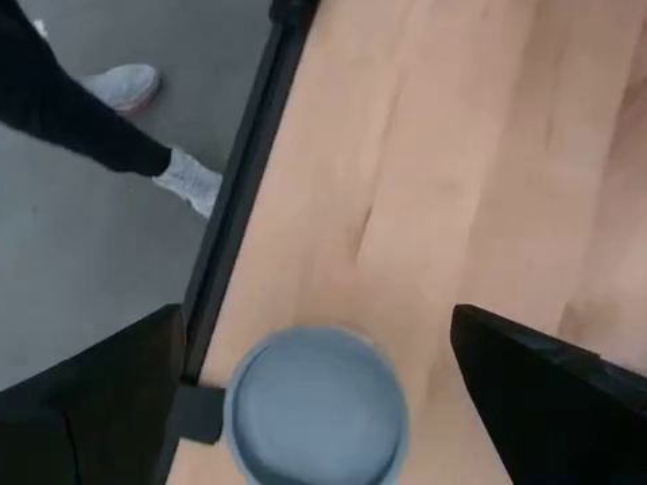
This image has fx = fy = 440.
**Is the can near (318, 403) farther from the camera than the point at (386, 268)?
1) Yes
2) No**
2

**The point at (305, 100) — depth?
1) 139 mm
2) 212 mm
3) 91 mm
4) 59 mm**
2

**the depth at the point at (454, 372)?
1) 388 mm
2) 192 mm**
2

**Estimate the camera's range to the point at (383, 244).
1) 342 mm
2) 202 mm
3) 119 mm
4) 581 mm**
2

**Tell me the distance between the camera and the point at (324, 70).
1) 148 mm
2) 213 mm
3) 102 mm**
2

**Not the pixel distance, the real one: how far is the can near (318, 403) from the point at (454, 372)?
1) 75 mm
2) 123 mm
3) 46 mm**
1

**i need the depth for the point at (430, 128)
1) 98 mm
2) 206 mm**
2

